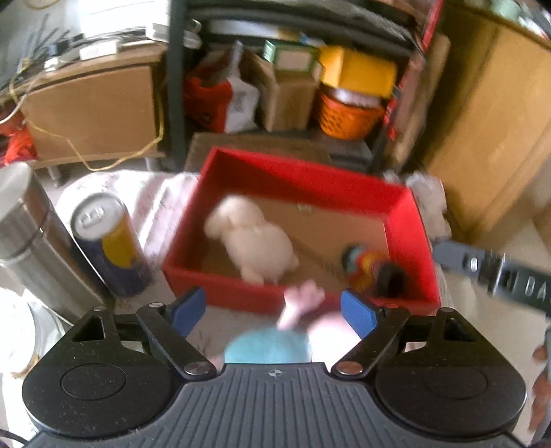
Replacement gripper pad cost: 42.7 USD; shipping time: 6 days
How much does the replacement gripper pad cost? 42.7 USD
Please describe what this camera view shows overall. A black gripper reaches in from the bottom of the view, with soft pale blue and pink items between its fingers. Just beyond it is an open red container holding a white plush toy and a small dark, multicoloured item. Cans stand on the left, and a dark-framed rack with assorted boxes and containers is in the background.
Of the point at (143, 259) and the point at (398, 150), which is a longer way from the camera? The point at (398, 150).
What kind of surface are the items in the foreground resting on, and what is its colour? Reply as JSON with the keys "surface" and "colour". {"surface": "tabletop", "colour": "white"}
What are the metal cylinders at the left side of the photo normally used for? Holding drinks
